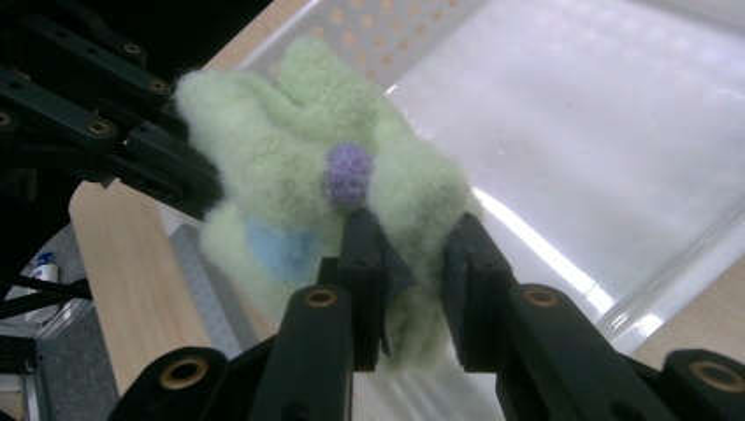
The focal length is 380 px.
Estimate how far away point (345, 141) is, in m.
0.097
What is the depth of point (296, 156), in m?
0.089
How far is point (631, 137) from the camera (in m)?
0.194
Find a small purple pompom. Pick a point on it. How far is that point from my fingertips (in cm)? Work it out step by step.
Where the fingertips would meet: pixel (402, 232), depth: about 11.2 cm
Small purple pompom: pixel (348, 158), depth: about 9.1 cm
Ahead = object depth - fingertip depth = 9.1 - 11.2 = -2.1 cm
Right of the fingertips: about -1.4 cm
Down from the fingertips: about -1.9 cm
Total distance = sqrt(ahead^2 + right^2 + down^2) = sqrt((-2.1)^2 + (-1.4)^2 + (-1.9)^2) = 3.2 cm
